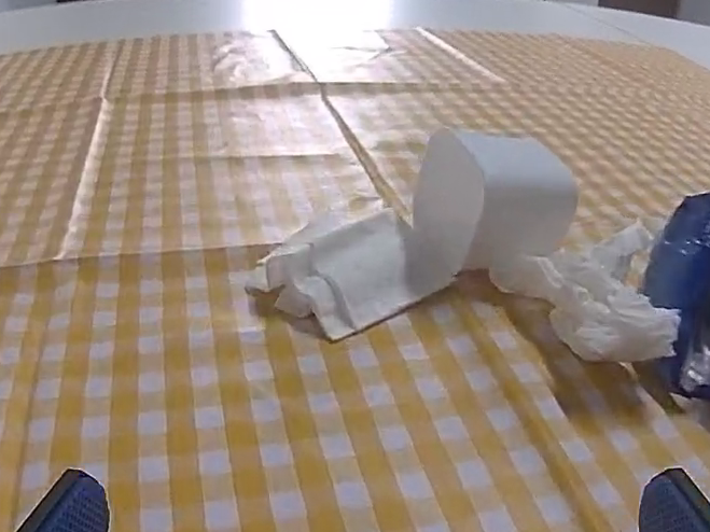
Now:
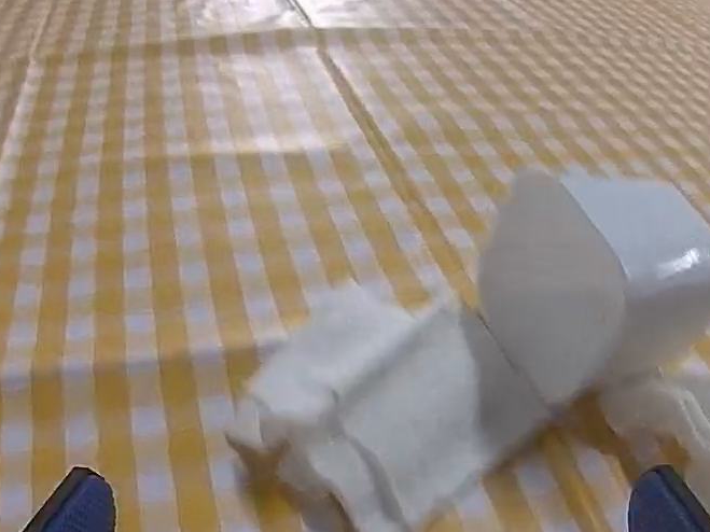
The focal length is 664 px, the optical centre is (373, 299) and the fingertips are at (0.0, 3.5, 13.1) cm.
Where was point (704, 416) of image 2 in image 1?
[555, 269]
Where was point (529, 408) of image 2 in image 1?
[441, 275]
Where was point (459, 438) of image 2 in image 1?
[391, 285]
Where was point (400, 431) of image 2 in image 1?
[352, 274]
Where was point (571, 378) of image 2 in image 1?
[463, 251]
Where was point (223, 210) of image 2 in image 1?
[249, 184]
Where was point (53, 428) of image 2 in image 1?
[132, 285]
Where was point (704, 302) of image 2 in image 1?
[554, 204]
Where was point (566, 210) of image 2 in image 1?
[457, 150]
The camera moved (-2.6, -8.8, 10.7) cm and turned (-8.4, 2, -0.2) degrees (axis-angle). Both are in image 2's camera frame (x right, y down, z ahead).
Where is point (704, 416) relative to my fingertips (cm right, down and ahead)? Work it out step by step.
In image 1: (555, 269)
Lens distortion: large, but it has little effect on this depth
Corrected for the turn = (555, 269) rotated by (8.4, -2, 0.2) degrees = (533, 171)
Parallax in y = 171 - 416 = -245 px
Pixels from centre = 171 - 299 = -128 px
Depth = (focal length * move down - pixels from centre * move ahead) / parallax = (664 * (-8.8) - (-128) * 10.7) / (-245) = (-5843.2 - (-1369.6)) / (-245) = -4473.6 / (-245) = 18.3 cm
Right of the camera ~ 10.2 cm
Down from the camera ~ 3.6 cm
Offset = (right, down, depth) - fingertips = (10.2, 3.6, 18.3) - (0.0, 3.5, 13.1) = (10.2, 0.1, 5.2) cm
If I closed now, would that point be between the fingertips? no
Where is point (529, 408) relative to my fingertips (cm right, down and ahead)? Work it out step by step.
In image 1: (441, 275)
Lens distortion: small
Corrected for the turn = (441, 275) rotated by (8.4, -2, 0.2) degrees = (419, 177)
Parallax in y = 177 - 408 = -231 px
Pixels from centre = 177 - 299 = -122 px
Depth = (focal length * move down - pixels from centre * move ahead) / parallax = (664 * (-8.8) - (-122) * 10.7) / (-231) = (-5843.2 - (-1305.4)) / (-231) = -4537.8 / (-231) = 19.6 cm
Right of the camera = (x - centre x) * depth / focal length = (529 - 373) * 19.6 / 664 = 4.6 cm
Down from the camera = (y - centre y) * depth / focal length = (408 - 299) * 19.6 / 664 = 3.2 cm
Offset = (right, down, depth) - fingertips = (4.6, 3.2, 19.6) - (0.0, 3.5, 13.1) = (4.6, -0.3, 6.5) cm
If I closed now, would that point be between the fingertips? no
